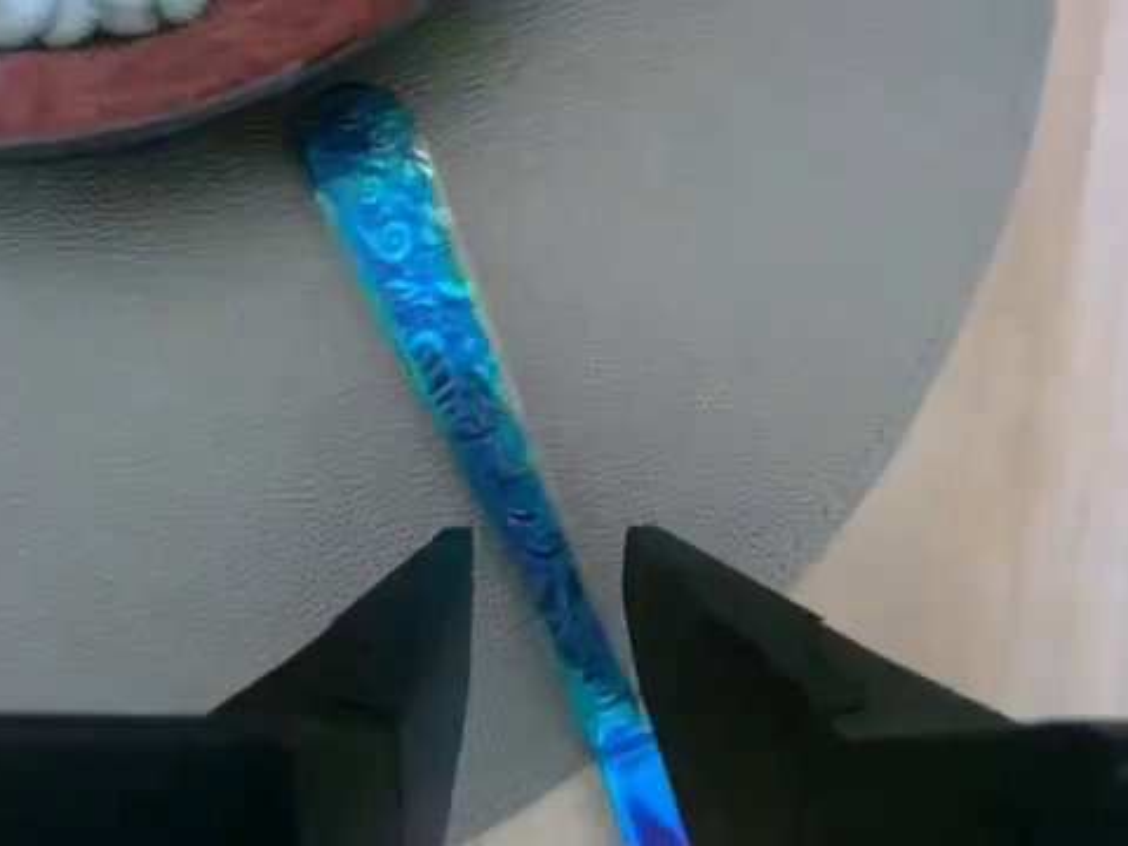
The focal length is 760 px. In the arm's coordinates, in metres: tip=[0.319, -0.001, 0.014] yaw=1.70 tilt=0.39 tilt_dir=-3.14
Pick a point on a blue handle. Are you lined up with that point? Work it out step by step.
Blue handle: at (452, 403)
Spot straight below the gripper: (534, 543)
Gap right in the image ≈ -0.013 m
Gap up in the image ≈ 0.022 m
Image right, in the arm's axes = (cos(yaw), sin(yaw)) = (cos(1.70), sin(1.70)) = (-0.129, 0.992)
Image up, in the arm's axes = (-sin(yaw), cos(yaw)) = (-0.992, -0.129)
Move = gap right · image right + gap up · image up = -0.013 · (-0.129, 0.992) + 0.022 · (-0.992, -0.129) = (-0.020, -0.016) m
Goal = tip + move = (0.319, -0.001) + (-0.020, -0.016) = (0.299, -0.017) m
Distance to move = √((-0.020)² + (-0.016)²) = 0.026 m
Lined up (within 0.02 m)? 0.026 ≥ 0.02, so no
